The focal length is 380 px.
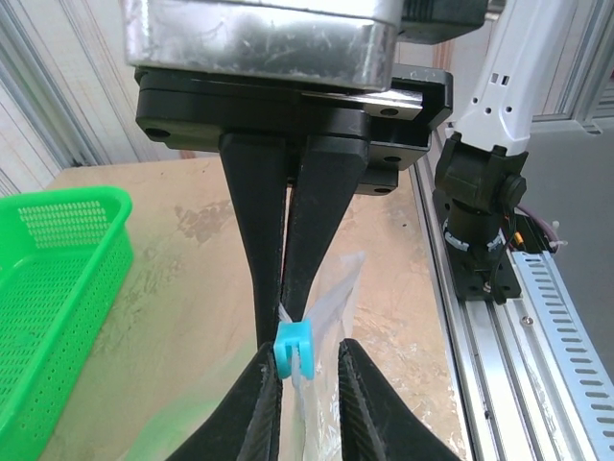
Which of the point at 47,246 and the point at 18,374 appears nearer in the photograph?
the point at 18,374

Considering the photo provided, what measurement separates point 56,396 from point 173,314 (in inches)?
5.60

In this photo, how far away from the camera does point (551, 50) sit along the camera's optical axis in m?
0.324

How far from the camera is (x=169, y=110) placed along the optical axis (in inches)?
4.24

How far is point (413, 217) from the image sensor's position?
1.776 ft

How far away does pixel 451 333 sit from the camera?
0.406m

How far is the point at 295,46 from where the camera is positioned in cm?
6.3

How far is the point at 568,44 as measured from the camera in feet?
1.996

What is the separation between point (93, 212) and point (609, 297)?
66.9cm

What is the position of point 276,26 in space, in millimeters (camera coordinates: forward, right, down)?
(63, -4, -34)

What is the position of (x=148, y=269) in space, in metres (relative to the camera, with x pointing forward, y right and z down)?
(0.534, -0.222, 0.059)

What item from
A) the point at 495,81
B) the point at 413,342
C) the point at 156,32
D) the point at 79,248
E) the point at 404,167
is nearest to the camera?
the point at 156,32

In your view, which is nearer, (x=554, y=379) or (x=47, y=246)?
(x=554, y=379)

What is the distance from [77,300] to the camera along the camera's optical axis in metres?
0.383

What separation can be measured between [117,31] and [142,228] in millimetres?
361

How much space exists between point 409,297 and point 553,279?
16.7 cm

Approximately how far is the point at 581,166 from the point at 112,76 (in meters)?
0.833

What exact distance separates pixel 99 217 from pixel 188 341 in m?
0.248

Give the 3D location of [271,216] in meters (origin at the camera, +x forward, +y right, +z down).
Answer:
(0.114, -0.010, -0.004)

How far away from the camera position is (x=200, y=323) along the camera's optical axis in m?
0.455

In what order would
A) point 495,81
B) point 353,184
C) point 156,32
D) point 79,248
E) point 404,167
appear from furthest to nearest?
point 79,248
point 495,81
point 404,167
point 353,184
point 156,32

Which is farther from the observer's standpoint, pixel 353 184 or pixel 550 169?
pixel 550 169

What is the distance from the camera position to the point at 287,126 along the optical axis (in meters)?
0.110
